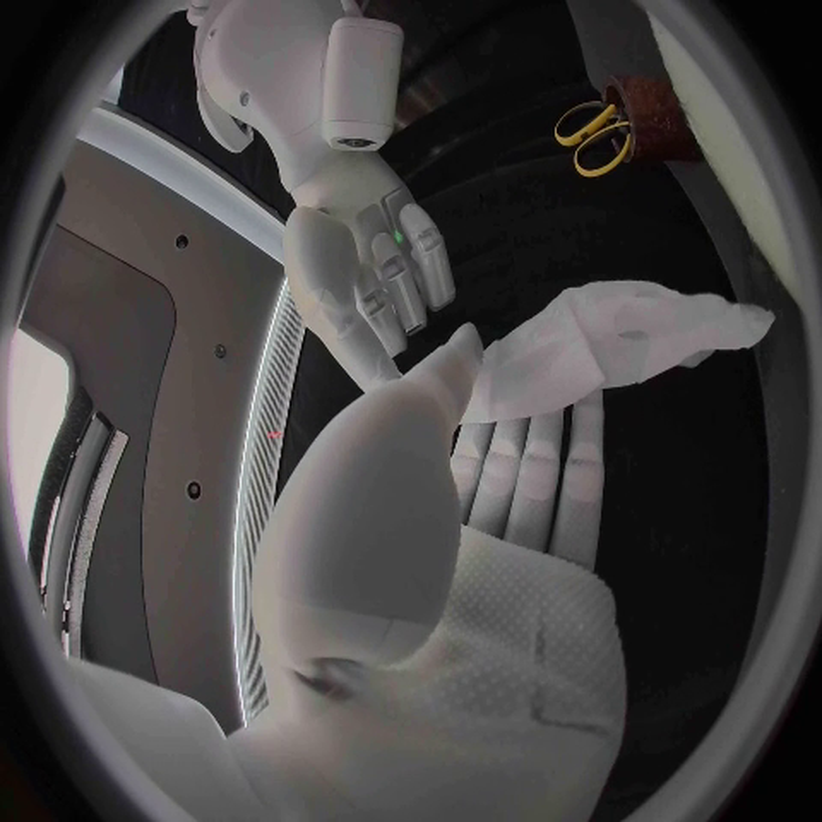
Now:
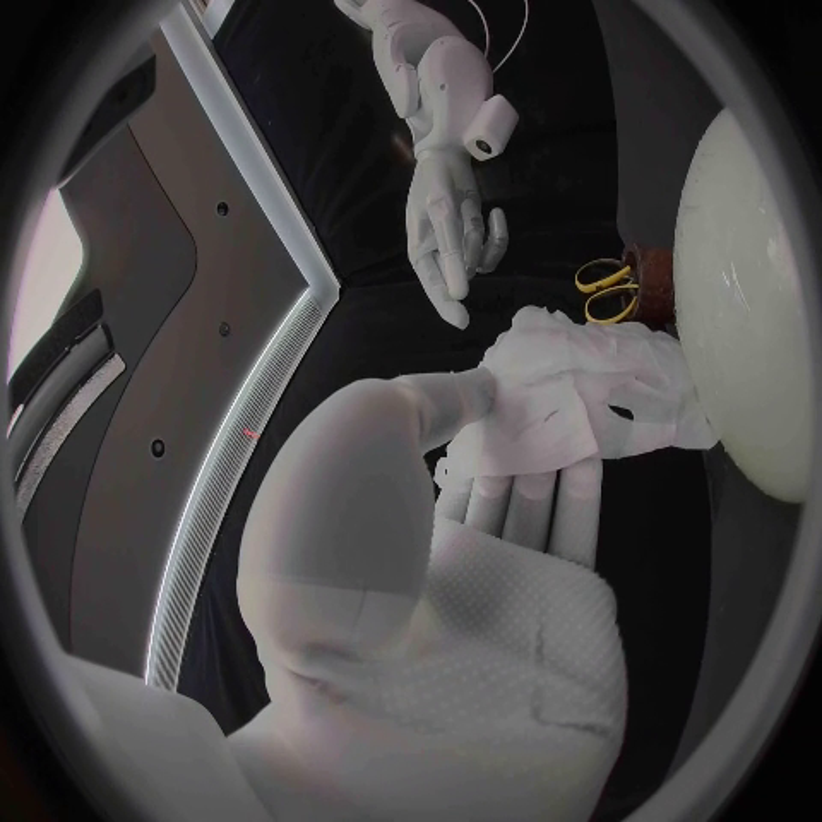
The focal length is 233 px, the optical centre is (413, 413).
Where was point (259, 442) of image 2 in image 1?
[285, 440]
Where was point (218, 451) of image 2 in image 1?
[249, 464]
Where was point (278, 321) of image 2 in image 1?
[269, 316]
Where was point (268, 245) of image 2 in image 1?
[236, 251]
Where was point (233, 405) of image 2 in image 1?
[250, 415]
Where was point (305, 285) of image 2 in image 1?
[285, 269]
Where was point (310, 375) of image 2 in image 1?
[314, 353]
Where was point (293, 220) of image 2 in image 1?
[253, 214]
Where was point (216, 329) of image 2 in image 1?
[213, 354]
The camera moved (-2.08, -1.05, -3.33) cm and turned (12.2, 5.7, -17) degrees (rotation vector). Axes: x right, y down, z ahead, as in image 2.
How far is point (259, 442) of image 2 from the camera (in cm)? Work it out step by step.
Match in image 1: (285, 440)
Lens distortion: too large to triangulate
Estimated depth ≈ 111.8 cm
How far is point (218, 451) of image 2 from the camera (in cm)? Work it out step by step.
Match in image 1: (249, 464)
Lens distortion: too large to triangulate
Estimated depth ≈ 95.6 cm
